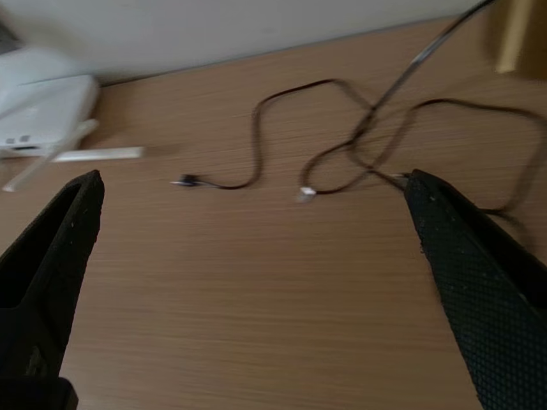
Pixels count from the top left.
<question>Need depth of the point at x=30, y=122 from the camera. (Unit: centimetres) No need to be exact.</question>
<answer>It's roughly 59 cm from the lens.</answer>
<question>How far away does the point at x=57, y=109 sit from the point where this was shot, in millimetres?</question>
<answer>Its depth is about 576 mm.</answer>
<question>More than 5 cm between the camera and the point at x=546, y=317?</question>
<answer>Yep.</answer>
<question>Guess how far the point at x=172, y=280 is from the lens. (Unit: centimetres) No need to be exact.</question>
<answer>Approximately 43 cm.</answer>
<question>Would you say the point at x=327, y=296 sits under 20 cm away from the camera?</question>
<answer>Nope.</answer>
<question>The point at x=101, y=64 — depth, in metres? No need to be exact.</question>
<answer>0.56 m.</answer>
